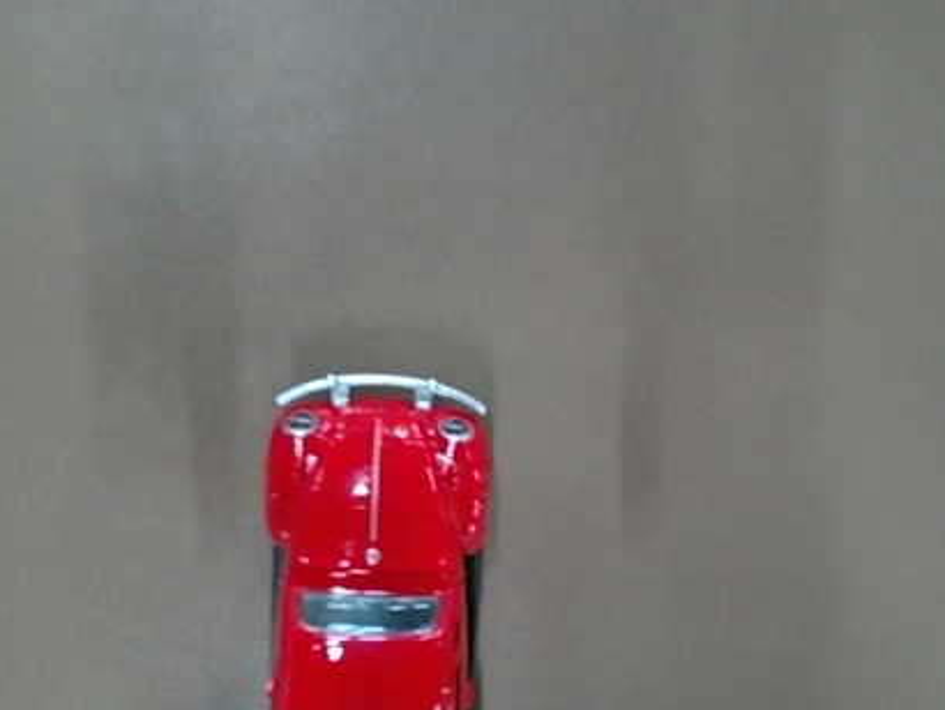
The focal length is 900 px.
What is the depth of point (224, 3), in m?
0.18
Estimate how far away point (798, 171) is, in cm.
18.8
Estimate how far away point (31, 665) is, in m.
0.20
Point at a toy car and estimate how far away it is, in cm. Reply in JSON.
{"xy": [381, 457], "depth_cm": 16.9}
